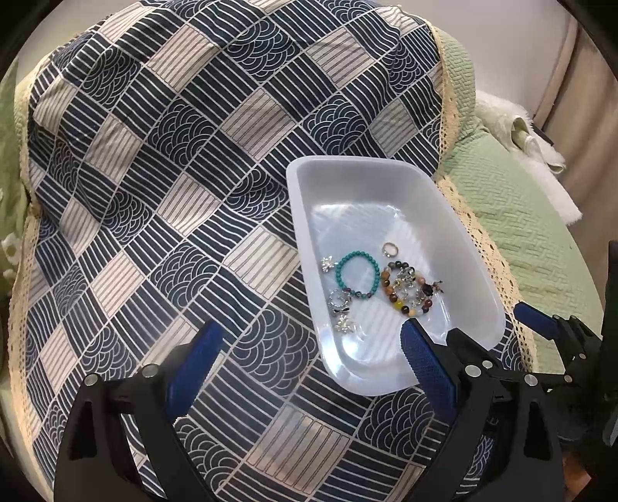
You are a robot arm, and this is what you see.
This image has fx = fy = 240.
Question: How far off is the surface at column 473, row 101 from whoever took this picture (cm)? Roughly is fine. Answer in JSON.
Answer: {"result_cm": 31}

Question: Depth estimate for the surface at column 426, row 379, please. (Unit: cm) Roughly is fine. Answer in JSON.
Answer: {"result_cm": 8}

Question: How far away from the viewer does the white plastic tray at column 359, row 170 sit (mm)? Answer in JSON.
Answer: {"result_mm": 313}

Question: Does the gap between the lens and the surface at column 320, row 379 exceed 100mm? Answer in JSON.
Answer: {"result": true}

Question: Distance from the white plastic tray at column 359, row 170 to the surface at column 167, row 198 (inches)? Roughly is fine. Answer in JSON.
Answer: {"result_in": 11}

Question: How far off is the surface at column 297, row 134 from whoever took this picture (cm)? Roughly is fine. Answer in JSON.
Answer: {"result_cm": 29}

